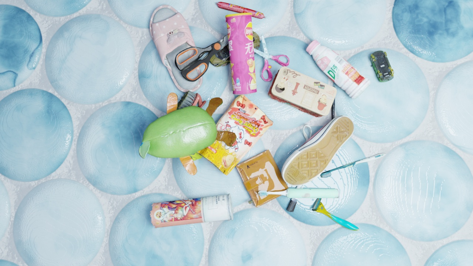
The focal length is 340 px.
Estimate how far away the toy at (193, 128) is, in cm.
88.4
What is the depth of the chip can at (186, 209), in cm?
92.2
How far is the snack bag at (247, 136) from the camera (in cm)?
94.1
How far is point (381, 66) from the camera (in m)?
0.934
